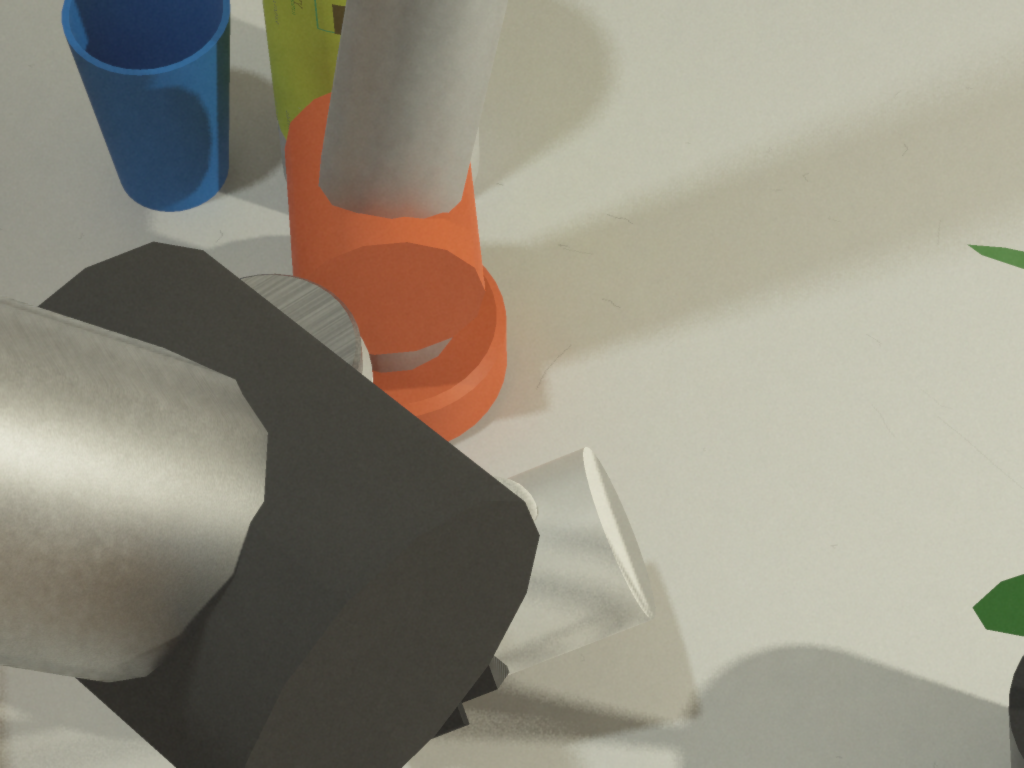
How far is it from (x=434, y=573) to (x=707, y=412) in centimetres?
47.2

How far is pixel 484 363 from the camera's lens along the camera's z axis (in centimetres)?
109.7

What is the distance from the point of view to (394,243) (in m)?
1.002

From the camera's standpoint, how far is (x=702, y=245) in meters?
1.172

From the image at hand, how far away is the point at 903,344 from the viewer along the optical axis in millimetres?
1142

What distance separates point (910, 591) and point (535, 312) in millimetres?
204

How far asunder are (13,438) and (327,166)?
1.468 feet

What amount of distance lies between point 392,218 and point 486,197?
0.184 meters

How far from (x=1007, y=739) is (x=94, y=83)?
0.455 m

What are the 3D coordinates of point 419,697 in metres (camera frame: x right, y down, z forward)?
(-0.024, 0.083, 0.706)

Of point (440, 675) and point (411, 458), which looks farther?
point (440, 675)

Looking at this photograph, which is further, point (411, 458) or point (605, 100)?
point (605, 100)

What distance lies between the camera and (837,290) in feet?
3.798

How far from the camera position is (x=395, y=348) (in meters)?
1.059

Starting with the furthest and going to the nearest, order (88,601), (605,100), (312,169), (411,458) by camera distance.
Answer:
(605,100) → (312,169) → (411,458) → (88,601)

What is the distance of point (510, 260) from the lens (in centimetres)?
116.8

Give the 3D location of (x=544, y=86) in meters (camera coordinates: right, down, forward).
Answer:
(0.015, -0.136, 1.223)

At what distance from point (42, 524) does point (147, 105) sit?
0.546m

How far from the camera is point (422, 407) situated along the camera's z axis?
1086mm

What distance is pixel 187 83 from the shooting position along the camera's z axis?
1.105m

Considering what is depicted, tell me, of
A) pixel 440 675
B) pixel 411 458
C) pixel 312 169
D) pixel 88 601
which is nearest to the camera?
pixel 88 601

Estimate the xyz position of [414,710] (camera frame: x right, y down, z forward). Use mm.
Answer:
(-26, 86, 708)
